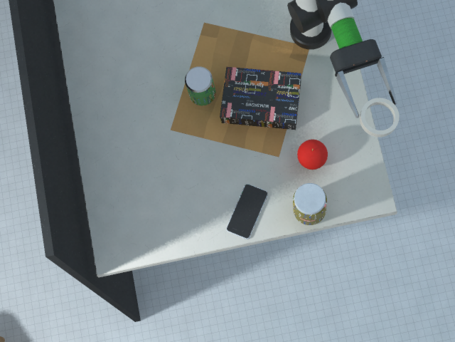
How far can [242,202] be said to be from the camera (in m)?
2.51

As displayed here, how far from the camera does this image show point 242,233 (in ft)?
8.16

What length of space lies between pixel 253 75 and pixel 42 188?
68.7cm

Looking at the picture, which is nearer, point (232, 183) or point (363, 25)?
point (232, 183)

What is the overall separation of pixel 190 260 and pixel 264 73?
990 mm

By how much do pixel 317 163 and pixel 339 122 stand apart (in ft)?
0.51

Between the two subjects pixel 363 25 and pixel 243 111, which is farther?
pixel 363 25

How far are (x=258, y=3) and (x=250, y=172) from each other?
497 mm

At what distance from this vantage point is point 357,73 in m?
2.60

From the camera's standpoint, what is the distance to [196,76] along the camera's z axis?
2.51 metres

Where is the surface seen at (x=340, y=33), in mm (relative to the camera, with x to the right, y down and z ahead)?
(290, -350, 2420)

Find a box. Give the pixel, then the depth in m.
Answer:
(260, 97), 2.540 m

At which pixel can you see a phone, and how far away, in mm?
(247,211), 2502 mm

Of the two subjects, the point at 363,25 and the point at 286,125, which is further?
the point at 363,25

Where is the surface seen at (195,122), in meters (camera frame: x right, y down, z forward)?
(-0.089, -0.132, 2.591)

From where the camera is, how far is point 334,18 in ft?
7.97

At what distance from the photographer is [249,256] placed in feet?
10.88

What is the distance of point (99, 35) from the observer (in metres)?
2.69

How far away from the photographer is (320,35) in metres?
2.60
